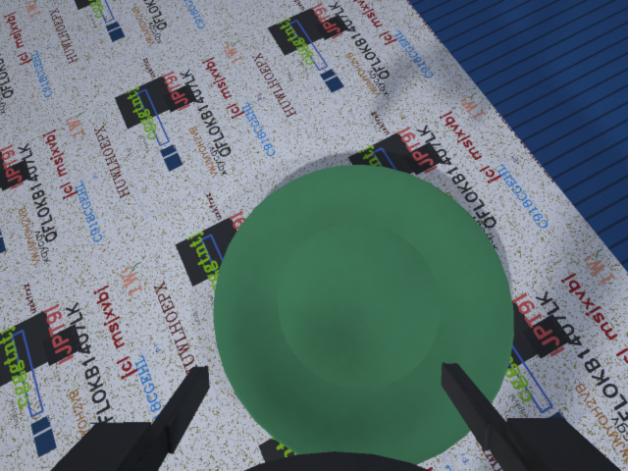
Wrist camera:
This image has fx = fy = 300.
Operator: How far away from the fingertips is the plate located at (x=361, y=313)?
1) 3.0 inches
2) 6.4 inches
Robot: 2)
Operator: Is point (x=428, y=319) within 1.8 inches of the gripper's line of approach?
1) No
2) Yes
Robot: 1)
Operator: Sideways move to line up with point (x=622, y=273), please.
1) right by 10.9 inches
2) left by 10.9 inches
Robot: 1)
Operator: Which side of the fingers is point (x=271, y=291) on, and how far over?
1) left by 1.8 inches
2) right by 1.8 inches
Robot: 1)
